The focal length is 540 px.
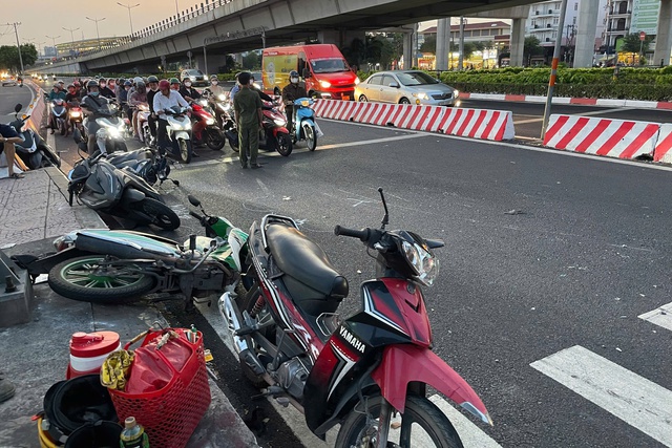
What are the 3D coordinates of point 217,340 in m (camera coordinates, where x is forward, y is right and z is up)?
(4.10, -0.89, -0.88)

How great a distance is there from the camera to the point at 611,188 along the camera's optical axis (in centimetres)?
817

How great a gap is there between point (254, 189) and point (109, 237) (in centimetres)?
464

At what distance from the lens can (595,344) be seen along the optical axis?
390 cm

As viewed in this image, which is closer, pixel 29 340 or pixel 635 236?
pixel 29 340

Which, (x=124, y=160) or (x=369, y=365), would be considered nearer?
(x=369, y=365)

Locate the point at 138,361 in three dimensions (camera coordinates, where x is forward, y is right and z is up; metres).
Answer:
(2.57, -0.94, -0.65)

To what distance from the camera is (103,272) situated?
4.24 metres

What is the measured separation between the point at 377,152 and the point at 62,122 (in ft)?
38.8

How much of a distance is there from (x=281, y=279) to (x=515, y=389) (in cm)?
163

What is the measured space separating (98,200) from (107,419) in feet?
13.5

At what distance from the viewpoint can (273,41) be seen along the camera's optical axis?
5875 centimetres

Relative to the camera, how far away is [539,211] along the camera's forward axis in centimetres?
709

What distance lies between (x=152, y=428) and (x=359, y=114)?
51.6ft

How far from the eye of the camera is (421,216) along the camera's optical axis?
7000mm

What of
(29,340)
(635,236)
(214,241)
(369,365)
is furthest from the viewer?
(635,236)

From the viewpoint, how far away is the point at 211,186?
9.21 m

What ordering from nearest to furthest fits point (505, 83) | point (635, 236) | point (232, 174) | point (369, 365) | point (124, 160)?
point (369, 365), point (635, 236), point (124, 160), point (232, 174), point (505, 83)

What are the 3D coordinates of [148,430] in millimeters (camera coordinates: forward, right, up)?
(2463, -851, -939)

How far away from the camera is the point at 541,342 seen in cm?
394

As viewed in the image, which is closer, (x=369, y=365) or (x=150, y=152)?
(x=369, y=365)

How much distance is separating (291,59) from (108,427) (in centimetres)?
2495

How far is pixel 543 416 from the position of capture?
3141mm
